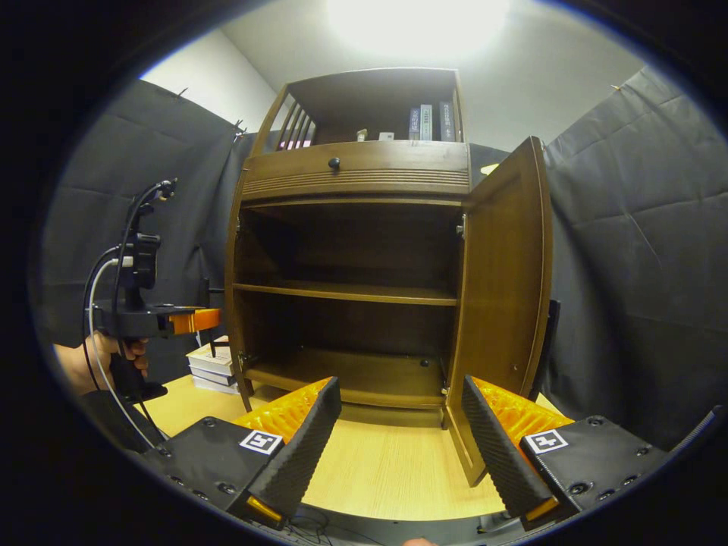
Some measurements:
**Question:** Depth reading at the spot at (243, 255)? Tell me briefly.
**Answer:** Roughly 55.1 centimeters.

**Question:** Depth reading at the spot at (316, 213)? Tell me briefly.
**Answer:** Roughly 60.3 centimeters.

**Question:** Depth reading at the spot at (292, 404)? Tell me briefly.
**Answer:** Roughly 10.8 centimeters.

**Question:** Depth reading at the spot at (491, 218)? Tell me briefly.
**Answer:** Roughly 29.4 centimeters.

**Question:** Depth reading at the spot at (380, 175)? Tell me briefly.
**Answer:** Roughly 44.9 centimeters.

